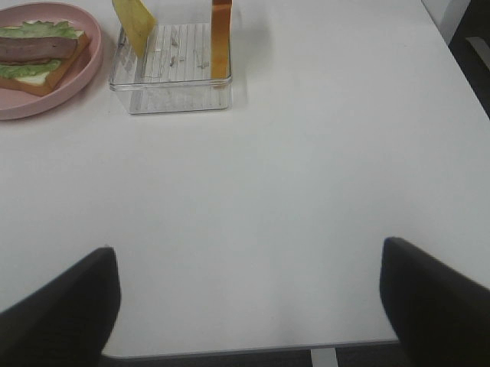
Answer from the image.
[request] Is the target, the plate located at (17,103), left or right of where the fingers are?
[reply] Relative to the end effector, the plate located at (17,103) falls on the left.
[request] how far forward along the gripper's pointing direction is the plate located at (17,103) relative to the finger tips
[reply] The plate located at (17,103) lies ahead of the gripper tips, along the gripper axis, by 35.4 cm.
